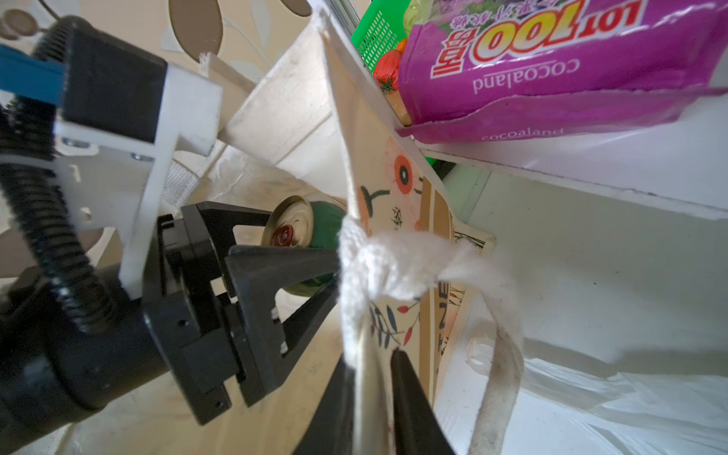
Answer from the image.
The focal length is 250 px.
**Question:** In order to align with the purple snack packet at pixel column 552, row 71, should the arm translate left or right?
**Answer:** Pretty sure it's right.

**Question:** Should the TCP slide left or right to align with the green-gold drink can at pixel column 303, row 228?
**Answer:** Left for the green-gold drink can at pixel column 303, row 228.

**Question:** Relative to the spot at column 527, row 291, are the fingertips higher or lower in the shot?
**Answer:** In the shot, the fingertips appear lower than the spot at column 527, row 291.

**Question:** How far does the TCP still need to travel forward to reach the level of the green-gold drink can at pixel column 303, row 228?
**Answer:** The green-gold drink can at pixel column 303, row 228 is 8.5 cm ahead.

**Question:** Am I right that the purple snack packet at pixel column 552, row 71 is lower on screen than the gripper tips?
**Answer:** No.

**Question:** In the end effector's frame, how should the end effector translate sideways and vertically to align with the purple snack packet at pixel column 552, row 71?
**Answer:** Aligning the claw with the purple snack packet at pixel column 552, row 71 in the gripper frame takes 8.1 cm to the right and 9.2 cm up.

